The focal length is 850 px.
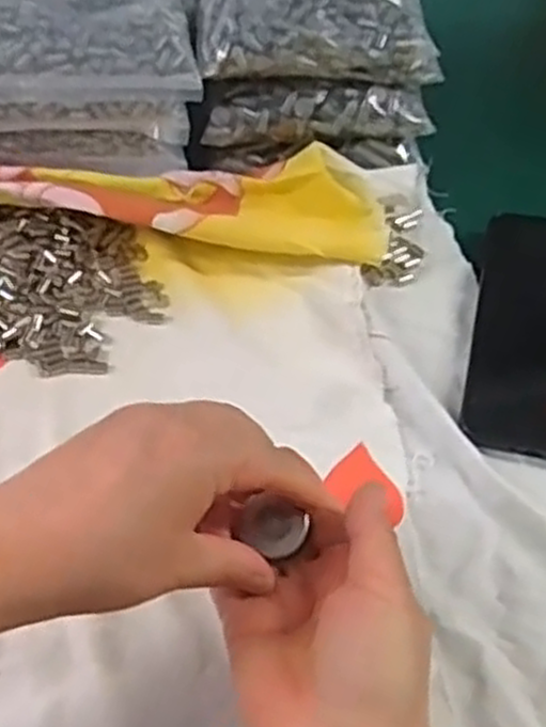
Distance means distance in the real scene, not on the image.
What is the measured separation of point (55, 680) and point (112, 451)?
0.140 m

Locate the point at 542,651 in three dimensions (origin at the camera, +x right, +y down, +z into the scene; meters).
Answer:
(0.122, 0.131, 0.387)

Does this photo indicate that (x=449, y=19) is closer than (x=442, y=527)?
No

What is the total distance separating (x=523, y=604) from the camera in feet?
1.314

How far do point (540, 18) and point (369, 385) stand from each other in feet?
1.403

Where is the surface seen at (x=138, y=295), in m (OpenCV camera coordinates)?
(-0.080, -0.041, 0.507)

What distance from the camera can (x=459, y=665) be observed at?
380 millimetres

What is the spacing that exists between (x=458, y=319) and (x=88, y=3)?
0.287 metres

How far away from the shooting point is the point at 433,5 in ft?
2.505

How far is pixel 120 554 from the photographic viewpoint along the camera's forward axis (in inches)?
11.28

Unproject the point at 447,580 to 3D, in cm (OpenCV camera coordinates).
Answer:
(8.3, 10.4, 40.8)

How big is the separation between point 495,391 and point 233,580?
0.661ft

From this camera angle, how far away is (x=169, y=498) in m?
0.294

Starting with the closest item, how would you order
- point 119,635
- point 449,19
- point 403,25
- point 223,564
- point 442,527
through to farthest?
point 223,564, point 119,635, point 442,527, point 403,25, point 449,19

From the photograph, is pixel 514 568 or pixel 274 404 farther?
pixel 274 404

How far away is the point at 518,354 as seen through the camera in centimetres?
47.5

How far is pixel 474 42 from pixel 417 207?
0.261 meters

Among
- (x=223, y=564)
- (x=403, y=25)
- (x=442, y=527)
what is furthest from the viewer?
(x=403, y=25)

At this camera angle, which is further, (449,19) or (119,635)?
(449,19)

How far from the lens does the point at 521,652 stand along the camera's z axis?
38.8 cm

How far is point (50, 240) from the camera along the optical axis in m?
0.522

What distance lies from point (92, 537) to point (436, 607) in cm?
18.7

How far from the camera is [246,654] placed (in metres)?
0.320
